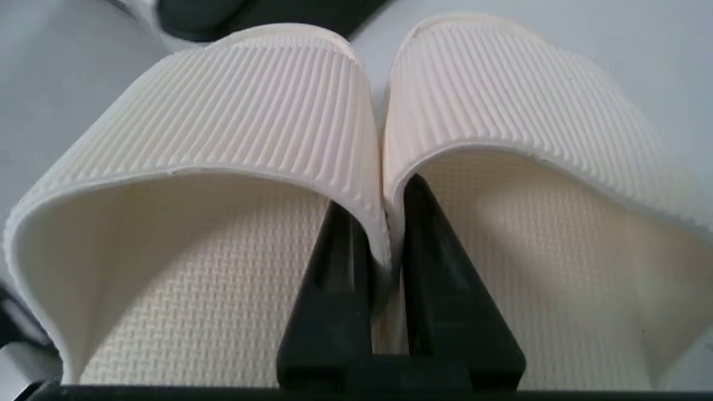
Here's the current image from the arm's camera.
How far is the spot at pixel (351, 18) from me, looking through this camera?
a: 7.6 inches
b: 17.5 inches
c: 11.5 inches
c
